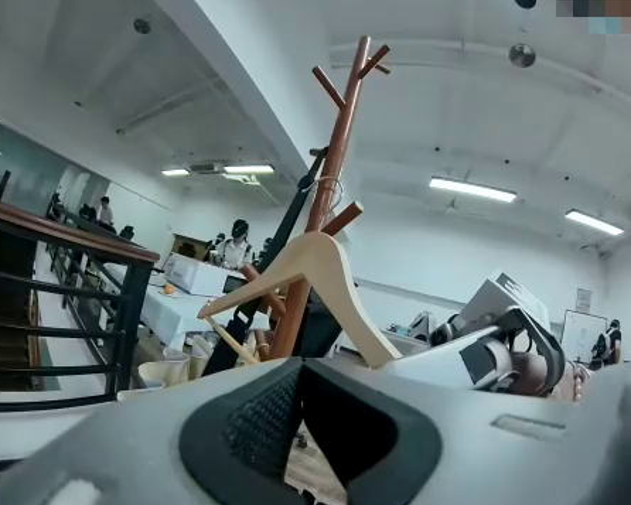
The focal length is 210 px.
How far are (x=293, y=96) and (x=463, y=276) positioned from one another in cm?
386.8

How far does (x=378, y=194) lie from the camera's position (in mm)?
4184

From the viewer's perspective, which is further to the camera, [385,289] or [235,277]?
[385,289]

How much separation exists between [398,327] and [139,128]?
6.670m

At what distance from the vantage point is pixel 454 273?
3.559m

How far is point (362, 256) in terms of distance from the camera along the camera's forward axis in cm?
408.9

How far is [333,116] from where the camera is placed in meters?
2.348

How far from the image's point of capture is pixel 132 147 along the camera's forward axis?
405.3 centimetres

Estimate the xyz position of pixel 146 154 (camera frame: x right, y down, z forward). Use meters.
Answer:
(-4.460, -2.655, 4.449)

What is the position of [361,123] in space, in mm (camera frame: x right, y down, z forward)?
(667, -1818, 2755)

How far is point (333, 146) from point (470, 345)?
34.6 cm

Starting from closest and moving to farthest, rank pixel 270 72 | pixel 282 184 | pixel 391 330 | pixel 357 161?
pixel 270 72 → pixel 391 330 → pixel 357 161 → pixel 282 184

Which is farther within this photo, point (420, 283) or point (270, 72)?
point (420, 283)

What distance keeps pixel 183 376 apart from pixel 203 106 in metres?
4.085

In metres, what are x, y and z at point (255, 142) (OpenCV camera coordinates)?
(-1.110, -2.097, 3.686)

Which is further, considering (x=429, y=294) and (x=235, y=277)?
(x=429, y=294)

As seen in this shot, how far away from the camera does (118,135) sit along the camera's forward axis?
364.9 cm

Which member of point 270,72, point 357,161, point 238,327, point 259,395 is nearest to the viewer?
point 259,395

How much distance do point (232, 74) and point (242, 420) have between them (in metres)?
1.559

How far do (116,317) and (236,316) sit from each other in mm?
947

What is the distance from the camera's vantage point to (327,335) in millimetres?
1129

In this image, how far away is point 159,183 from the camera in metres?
4.979

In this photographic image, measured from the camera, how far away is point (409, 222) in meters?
3.985
